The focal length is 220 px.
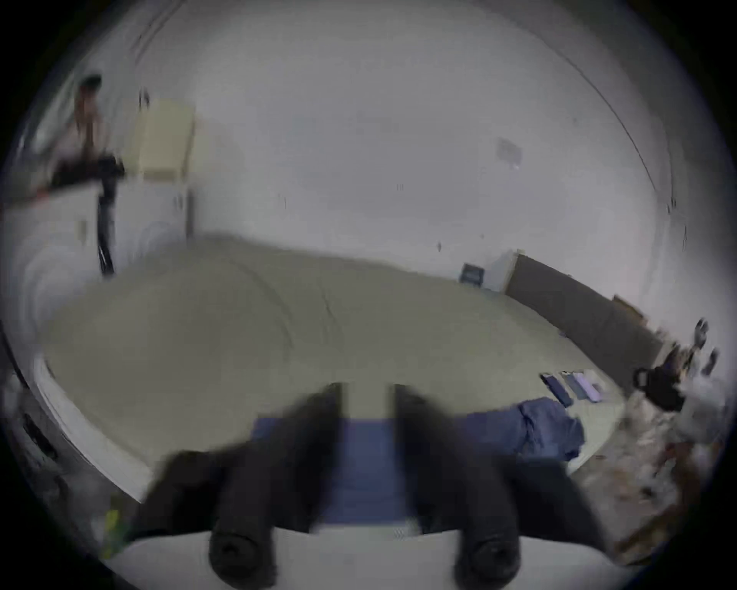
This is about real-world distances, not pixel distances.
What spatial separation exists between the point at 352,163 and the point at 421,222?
52.1 centimetres

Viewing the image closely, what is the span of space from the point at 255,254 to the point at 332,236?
47.9 cm

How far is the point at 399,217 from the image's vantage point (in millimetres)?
1193

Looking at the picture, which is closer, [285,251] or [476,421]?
[476,421]

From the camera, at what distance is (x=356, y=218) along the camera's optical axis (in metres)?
1.18

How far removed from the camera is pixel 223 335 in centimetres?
37.5

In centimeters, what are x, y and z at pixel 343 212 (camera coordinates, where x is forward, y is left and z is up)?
(115.5, 14.1, 46.5)

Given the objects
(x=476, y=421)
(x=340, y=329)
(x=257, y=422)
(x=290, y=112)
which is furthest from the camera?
(x=290, y=112)

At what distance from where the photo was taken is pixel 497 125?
0.96m

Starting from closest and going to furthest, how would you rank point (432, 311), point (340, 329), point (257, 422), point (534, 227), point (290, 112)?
point (257, 422)
point (340, 329)
point (432, 311)
point (290, 112)
point (534, 227)

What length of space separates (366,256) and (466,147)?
92.6cm

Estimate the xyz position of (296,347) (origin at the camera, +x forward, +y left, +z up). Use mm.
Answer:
(414, 145, -102)

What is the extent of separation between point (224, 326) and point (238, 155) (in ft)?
3.72

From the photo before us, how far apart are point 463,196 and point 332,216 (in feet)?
2.62

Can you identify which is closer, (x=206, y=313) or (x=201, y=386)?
(x=201, y=386)

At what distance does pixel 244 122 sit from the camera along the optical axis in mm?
866

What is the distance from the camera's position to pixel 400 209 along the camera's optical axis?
1.18 m

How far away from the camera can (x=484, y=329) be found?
0.71m

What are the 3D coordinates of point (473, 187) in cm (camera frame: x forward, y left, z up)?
(114.2, -64.7, 66.9)

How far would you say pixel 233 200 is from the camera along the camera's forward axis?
1053 mm

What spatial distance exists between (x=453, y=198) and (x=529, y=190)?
0.65 m

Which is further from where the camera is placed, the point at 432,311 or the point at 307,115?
the point at 307,115

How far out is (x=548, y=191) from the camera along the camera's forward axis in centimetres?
114.9
